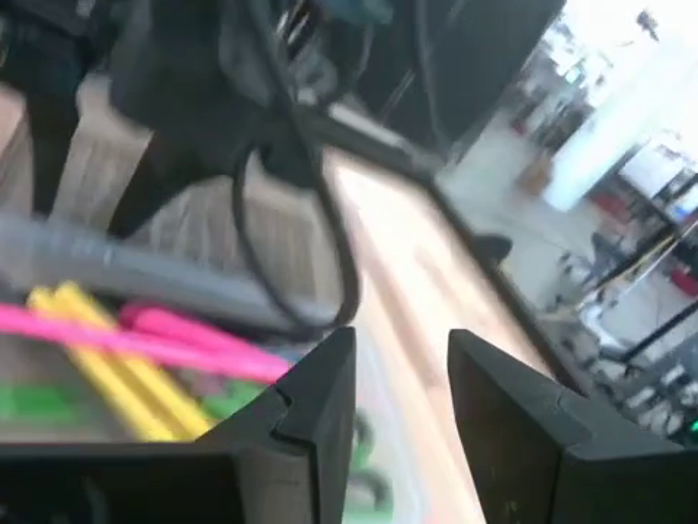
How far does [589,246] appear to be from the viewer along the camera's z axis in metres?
4.507

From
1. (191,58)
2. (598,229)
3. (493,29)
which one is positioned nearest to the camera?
(191,58)

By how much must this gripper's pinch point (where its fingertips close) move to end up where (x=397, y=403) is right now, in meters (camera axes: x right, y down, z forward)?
(0.021, 0.079, 0.217)

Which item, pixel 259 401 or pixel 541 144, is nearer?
pixel 259 401

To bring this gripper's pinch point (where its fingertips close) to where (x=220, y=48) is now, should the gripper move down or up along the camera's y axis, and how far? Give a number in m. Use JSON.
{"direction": "up", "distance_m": 0.089}

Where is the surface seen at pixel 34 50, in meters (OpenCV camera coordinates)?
(-0.119, -0.080, 0.181)

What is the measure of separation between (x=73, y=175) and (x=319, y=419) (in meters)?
0.308

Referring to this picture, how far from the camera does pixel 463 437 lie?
3.71 inches

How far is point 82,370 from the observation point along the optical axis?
0.215 m

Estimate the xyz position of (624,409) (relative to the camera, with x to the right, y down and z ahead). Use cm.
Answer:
(161.3, 86.3, 270.0)

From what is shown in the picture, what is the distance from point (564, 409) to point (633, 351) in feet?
11.524

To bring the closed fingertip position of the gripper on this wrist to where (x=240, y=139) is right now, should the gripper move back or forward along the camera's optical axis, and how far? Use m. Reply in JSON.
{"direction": "forward", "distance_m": 0.070}

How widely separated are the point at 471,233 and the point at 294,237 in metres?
0.322

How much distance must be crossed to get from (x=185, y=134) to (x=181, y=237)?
0.536 ft

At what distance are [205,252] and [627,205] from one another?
4.973 meters

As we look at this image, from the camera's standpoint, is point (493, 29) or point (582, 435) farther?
point (493, 29)

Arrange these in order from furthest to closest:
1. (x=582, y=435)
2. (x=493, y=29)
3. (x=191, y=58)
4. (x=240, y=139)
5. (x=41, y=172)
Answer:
(x=493, y=29) > (x=41, y=172) > (x=240, y=139) > (x=191, y=58) > (x=582, y=435)

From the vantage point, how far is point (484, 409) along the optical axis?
0.270 feet

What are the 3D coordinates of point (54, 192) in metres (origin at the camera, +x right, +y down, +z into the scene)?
(-0.136, -0.032, 0.220)

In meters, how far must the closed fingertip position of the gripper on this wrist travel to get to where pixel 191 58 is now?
0.116

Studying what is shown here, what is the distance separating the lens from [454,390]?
0.100 meters

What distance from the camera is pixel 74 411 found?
20.1 centimetres

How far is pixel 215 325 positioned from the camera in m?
0.263

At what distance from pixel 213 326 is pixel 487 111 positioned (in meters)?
4.280

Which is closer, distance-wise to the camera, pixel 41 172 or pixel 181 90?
pixel 181 90

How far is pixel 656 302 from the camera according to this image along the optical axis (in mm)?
3300

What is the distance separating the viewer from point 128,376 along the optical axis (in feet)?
0.677
